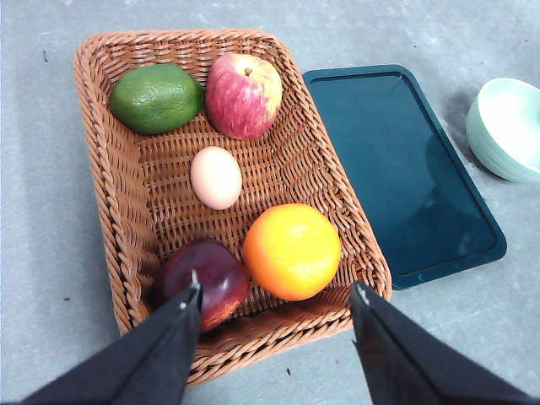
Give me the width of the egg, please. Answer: about 1.6 in
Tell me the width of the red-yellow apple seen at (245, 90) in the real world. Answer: about 2.6 in
